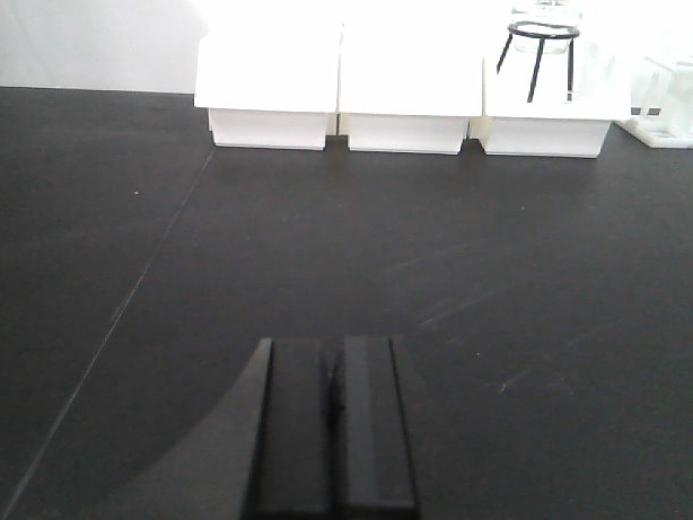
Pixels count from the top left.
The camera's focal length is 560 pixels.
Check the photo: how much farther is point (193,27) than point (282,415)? 66.4cm
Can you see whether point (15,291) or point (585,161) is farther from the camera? point (585,161)
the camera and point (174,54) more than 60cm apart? yep
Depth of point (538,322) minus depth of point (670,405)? 6.0cm
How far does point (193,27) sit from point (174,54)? 4.9cm
